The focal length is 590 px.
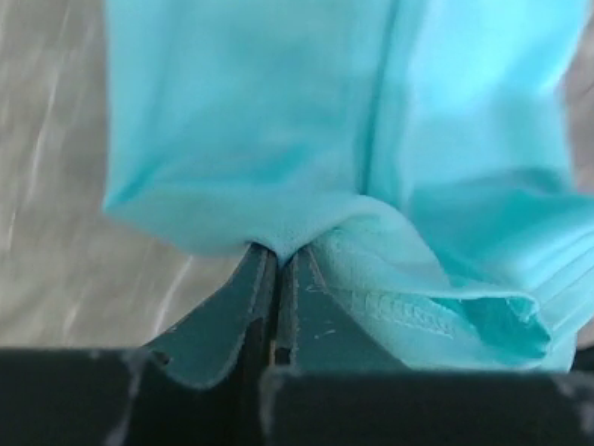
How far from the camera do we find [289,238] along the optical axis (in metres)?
0.139

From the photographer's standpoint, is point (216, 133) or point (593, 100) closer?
point (216, 133)

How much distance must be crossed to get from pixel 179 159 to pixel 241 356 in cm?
15.8

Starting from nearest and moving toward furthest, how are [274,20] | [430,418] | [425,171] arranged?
1. [430,418]
2. [274,20]
3. [425,171]

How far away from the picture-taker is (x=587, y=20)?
0.298m

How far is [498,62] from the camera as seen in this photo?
275 millimetres

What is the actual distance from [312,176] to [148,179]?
6.5 cm

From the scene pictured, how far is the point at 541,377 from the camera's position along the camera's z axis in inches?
1.33

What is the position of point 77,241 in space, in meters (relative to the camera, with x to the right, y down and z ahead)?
(-0.083, 0.007, 0.227)

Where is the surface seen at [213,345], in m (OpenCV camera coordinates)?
(-0.011, 0.017, 0.083)

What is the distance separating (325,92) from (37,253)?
0.422 ft

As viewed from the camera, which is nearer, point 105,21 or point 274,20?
point 105,21

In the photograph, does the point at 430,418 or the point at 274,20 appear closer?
the point at 430,418

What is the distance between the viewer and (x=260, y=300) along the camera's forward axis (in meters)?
0.103

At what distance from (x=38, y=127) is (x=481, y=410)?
0.664ft

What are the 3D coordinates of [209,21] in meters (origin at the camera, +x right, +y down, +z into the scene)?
(-0.032, -0.074, 0.214)

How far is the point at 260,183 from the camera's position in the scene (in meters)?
0.230

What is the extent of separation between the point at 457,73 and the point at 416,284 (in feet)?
0.439

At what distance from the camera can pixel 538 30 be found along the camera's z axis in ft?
0.911

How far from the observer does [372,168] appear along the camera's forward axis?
0.260 meters

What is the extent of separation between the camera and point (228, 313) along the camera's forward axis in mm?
96

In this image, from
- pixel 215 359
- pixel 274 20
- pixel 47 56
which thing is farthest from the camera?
pixel 274 20

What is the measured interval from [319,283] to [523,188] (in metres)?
0.196
